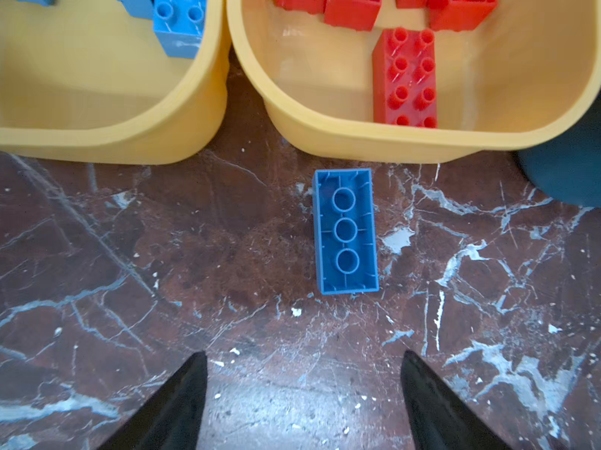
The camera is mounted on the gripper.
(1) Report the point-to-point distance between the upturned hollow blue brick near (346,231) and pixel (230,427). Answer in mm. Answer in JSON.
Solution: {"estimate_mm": 128}
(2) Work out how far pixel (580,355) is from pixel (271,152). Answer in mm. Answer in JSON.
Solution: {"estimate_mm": 241}
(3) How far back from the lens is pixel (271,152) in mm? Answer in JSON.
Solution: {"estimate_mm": 162}
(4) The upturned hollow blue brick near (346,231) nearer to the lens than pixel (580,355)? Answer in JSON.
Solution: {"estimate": true}
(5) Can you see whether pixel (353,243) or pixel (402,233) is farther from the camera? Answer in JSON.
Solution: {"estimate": "pixel (402,233)"}
